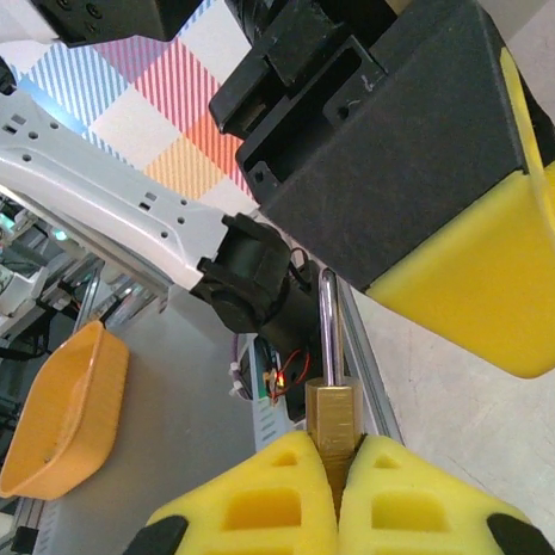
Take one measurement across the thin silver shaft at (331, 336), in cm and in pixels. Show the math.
Real size ≈ 2.4 cm
Endpoints: (328, 268), (334, 384)
Apparent size = √((334 − 328)² + (384 − 268)²) = 116 px
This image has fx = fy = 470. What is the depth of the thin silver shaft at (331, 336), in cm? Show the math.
Depth = focal length × real size ÷ apparent size = 470 × 2.4 ÷ 116 = 9.7 cm
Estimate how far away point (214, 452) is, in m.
0.489
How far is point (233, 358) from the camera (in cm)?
54.7
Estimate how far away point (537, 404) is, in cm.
31.7
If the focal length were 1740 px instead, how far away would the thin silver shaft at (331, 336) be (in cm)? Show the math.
Depth = focal length × real size ÷ apparent size = 1740 × 2.4 ÷ 116 = 36.0 cm
